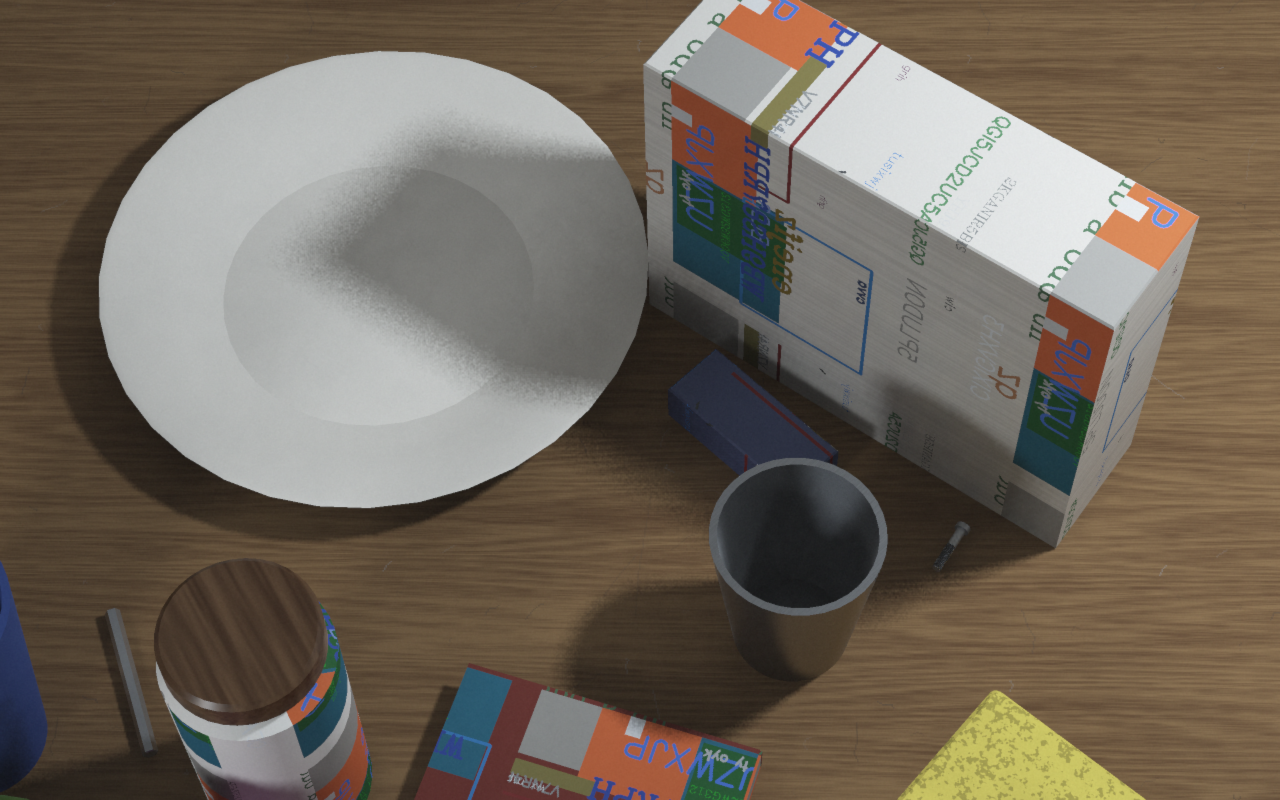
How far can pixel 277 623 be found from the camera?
852 mm

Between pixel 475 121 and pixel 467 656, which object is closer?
pixel 467 656

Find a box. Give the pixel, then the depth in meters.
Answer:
[741,418], 1.023 meters

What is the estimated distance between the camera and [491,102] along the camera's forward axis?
111.4cm

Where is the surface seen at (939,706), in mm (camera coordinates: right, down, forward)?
(117, 120, 979)

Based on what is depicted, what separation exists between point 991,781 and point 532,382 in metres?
0.258

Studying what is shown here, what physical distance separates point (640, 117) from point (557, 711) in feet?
0.983

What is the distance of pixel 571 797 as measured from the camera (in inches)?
37.29

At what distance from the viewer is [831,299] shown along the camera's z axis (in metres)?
0.979

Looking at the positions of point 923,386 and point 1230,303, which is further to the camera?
point 1230,303

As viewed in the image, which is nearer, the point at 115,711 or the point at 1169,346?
the point at 115,711

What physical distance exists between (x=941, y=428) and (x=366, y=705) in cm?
25.3

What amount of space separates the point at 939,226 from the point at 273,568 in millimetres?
265

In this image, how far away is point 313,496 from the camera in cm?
100.6

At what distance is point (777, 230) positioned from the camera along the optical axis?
96.6 cm

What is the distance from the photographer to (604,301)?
1.060 metres

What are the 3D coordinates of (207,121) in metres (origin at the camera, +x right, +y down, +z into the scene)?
(-0.191, -0.123, 1.106)

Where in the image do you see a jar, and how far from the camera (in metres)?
(260,686), 0.840 metres

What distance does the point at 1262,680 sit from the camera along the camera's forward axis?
3.223ft
